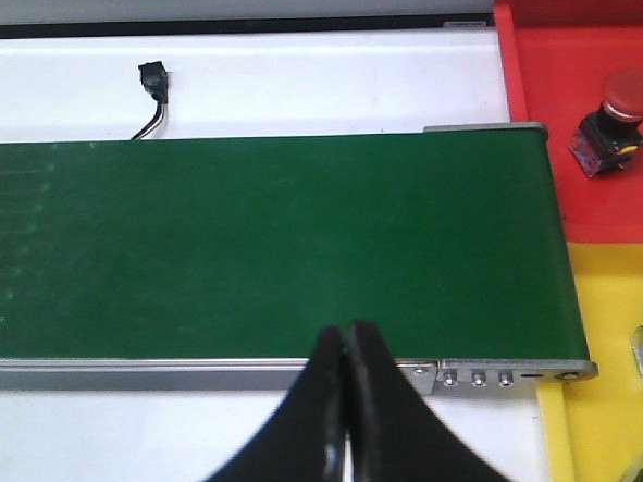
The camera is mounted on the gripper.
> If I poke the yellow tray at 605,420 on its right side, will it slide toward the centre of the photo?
yes
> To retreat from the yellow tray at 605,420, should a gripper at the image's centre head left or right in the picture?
left
